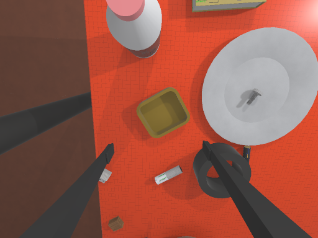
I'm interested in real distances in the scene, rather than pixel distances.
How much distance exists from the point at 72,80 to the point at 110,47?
0.804 m

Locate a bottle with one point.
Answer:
(136,28)

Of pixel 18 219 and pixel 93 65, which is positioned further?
pixel 18 219

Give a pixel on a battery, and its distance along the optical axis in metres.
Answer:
(168, 175), 0.361 metres

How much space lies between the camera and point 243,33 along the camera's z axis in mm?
297

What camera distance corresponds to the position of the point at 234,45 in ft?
0.951

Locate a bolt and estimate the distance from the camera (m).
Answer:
[254,95], 0.314 m

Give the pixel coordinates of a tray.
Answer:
(163, 113)

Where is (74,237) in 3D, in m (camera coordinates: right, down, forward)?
(-0.705, 0.996, 1.325)

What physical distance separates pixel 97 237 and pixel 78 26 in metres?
1.577

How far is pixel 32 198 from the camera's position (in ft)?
3.967

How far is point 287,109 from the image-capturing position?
33.0 centimetres

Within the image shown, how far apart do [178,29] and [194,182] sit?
337 mm

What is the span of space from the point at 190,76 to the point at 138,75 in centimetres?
10.4

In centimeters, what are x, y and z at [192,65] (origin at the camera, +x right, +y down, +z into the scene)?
(6.7, -10.6, 31.1)

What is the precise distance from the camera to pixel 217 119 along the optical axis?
330 millimetres

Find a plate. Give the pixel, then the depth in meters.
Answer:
(266,71), 0.313 meters

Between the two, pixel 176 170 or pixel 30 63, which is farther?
pixel 30 63

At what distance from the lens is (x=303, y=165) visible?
37.8 centimetres

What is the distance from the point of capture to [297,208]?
0.414 m

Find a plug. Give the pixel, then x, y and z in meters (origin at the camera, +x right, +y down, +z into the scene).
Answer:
(105, 175), at (-0.124, 0.131, 0.365)

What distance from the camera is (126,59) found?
307 mm

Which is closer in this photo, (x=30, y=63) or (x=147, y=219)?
(x=147, y=219)
